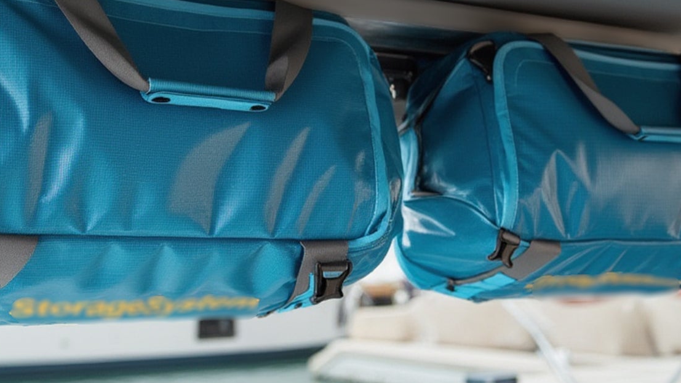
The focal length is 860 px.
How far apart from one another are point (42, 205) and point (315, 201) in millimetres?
278

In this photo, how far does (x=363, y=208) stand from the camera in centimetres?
94

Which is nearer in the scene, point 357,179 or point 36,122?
point 36,122

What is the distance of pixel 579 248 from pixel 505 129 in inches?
7.5

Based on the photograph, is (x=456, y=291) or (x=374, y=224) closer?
(x=374, y=224)

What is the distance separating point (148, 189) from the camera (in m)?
0.80

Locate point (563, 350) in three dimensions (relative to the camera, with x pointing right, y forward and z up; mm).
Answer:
(1363, 5514, -971)

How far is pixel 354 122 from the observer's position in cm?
94

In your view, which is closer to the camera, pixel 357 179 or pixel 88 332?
pixel 357 179

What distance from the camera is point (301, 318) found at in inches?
357

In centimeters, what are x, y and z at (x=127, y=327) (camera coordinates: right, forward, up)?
(-198, 799, -126)

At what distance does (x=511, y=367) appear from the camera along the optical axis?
596cm

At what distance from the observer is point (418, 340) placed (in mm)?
7497

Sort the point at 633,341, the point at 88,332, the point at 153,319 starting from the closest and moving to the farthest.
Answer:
the point at 153,319 → the point at 633,341 → the point at 88,332

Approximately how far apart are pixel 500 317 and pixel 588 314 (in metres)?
1.08

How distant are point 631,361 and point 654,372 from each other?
113 cm

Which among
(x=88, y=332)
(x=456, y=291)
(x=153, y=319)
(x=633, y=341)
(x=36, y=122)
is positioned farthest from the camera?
(x=88, y=332)

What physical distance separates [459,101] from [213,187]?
412 mm

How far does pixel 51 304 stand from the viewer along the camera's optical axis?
832 mm

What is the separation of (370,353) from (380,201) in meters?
6.38

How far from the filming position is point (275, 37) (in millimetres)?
883

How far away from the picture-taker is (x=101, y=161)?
778mm

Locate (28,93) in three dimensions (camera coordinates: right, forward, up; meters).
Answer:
(-0.28, 0.75, 0.09)
